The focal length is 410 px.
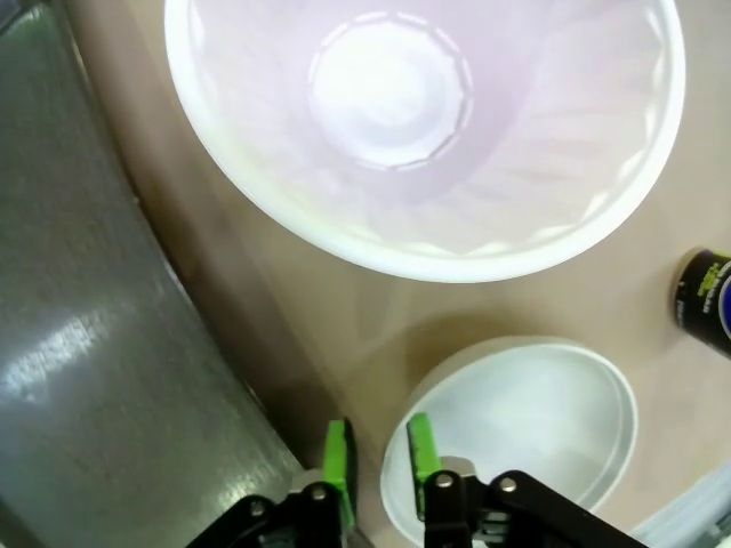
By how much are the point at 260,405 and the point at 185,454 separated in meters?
0.055

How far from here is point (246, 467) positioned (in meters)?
0.195

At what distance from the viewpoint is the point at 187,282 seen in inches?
6.70

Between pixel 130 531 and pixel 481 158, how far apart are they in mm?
300

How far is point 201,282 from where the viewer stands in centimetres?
17.1

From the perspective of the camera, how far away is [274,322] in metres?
0.178

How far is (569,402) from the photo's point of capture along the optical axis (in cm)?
16.2

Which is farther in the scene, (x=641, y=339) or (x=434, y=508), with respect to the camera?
(x=641, y=339)

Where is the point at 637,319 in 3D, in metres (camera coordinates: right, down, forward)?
(0.151, 0.021, 0.194)

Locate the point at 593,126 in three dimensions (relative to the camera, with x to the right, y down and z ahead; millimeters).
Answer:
(53, -36, 82)

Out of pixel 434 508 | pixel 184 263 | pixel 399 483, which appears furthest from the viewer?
pixel 184 263

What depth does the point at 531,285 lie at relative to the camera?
0.601 ft

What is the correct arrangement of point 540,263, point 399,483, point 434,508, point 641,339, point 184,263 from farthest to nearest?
point 641,339
point 184,263
point 399,483
point 434,508
point 540,263

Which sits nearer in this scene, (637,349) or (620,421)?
(620,421)

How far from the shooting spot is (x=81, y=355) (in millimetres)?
171

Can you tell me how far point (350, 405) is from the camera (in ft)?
0.632

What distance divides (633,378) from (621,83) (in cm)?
19.5

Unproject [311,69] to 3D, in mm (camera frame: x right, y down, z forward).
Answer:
(-21, -84, 149)

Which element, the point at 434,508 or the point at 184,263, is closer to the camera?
the point at 434,508

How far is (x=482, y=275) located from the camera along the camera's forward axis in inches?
2.68

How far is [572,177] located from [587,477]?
14.2cm

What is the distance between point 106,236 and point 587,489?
0.242 metres

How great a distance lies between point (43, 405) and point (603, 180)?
270mm
